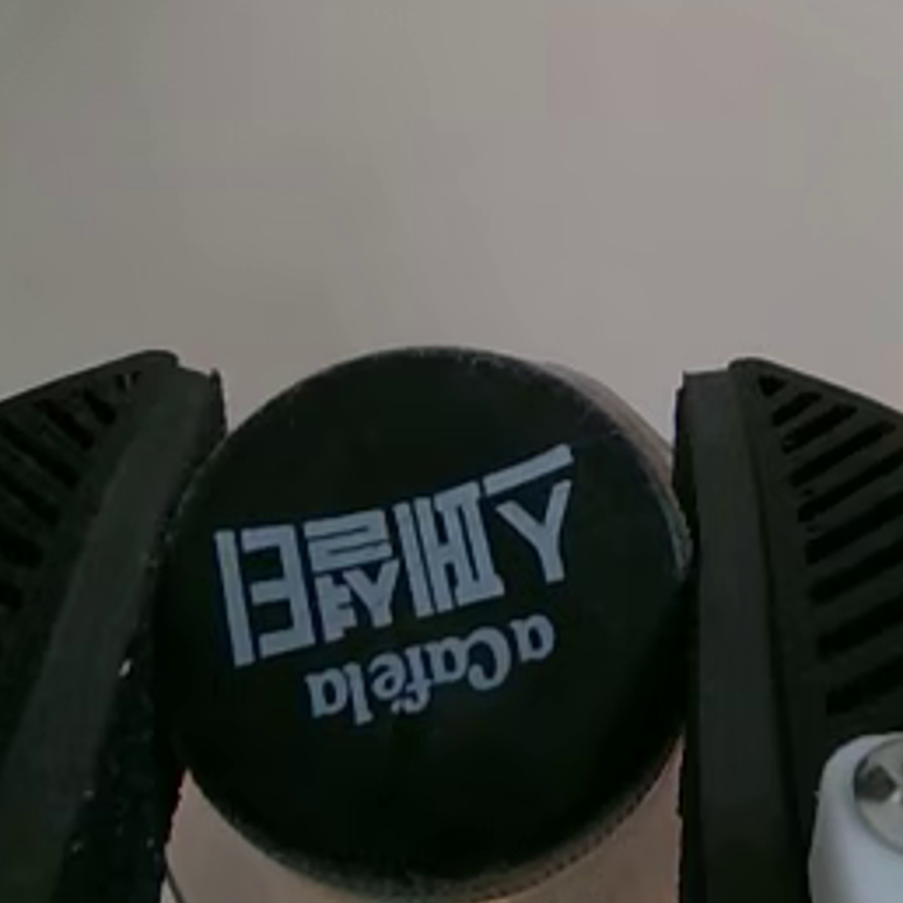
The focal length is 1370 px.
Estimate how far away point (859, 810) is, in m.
0.07
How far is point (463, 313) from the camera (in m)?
0.31
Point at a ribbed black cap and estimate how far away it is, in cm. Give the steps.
Pixel: (425, 568)
Edge pixels: (423, 351), (423, 897)
Span in the image = 897 - 351 = 546 px
Real span: about 4.0 cm
Distance from the camera = focal length * real span / span in the image = 1370 * 4.0 / 546 = 10.0 cm
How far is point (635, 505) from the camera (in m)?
0.10
